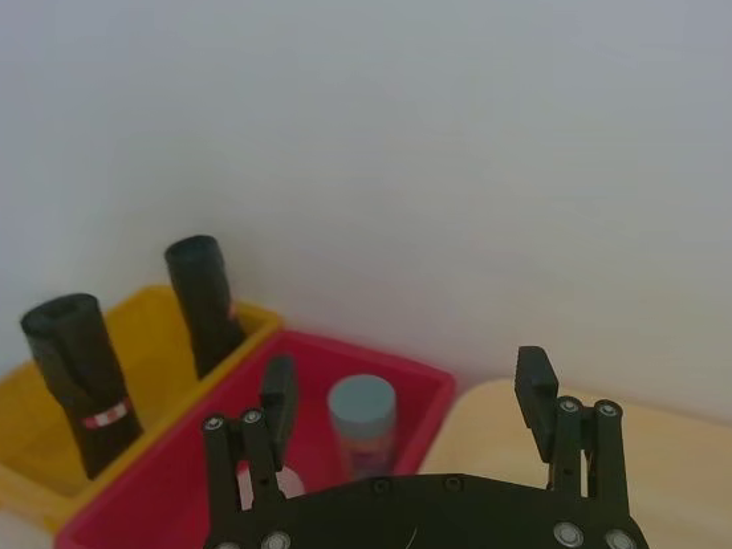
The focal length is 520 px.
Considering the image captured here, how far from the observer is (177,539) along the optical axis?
15.27 inches

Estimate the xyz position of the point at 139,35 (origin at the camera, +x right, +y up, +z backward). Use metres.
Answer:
(-0.190, 0.202, -0.440)

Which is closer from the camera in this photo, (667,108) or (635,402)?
(667,108)

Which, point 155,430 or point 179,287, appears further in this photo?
point 179,287

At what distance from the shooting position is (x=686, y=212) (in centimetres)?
31.2

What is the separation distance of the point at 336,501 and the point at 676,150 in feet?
0.96

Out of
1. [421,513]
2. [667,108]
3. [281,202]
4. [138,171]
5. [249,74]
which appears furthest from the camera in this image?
[138,171]

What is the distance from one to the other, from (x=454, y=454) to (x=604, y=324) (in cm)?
14.6

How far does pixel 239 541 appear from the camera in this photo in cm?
10.6

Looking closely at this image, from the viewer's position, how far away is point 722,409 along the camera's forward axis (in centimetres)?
35.8

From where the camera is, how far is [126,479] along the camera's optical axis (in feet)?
1.17

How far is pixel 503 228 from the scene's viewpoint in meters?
0.37

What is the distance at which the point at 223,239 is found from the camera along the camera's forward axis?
1.684 feet

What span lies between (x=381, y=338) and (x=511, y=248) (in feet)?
0.51

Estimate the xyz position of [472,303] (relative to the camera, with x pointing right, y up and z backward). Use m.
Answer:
(0.086, -0.023, -0.417)

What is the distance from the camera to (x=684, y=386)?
364 millimetres

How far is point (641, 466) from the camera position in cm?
38.3

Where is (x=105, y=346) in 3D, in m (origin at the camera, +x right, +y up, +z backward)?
(-0.193, -0.054, -0.392)

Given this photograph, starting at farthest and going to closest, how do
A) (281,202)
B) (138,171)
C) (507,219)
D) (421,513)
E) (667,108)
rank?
(138,171)
(281,202)
(507,219)
(667,108)
(421,513)

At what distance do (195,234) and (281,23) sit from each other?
234mm

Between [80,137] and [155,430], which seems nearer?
[155,430]

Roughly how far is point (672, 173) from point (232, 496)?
0.30 metres

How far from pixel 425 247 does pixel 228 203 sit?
195 mm
